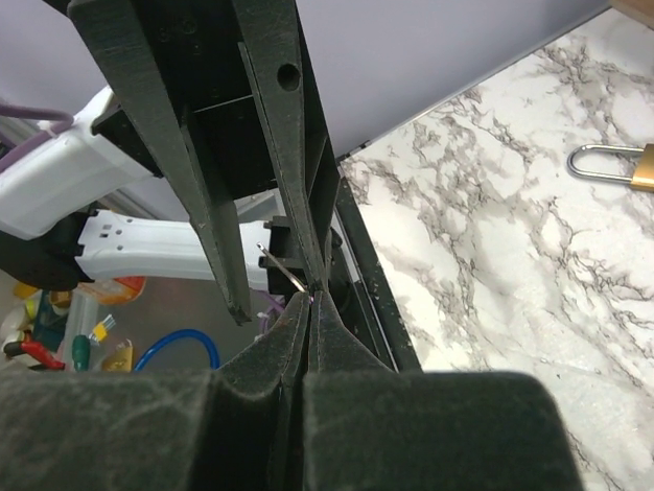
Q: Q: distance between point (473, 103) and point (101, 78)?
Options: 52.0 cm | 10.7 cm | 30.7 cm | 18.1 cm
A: 52.0 cm
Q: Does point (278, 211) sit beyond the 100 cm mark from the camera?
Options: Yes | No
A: No
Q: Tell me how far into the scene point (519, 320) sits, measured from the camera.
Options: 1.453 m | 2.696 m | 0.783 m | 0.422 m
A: 0.422 m
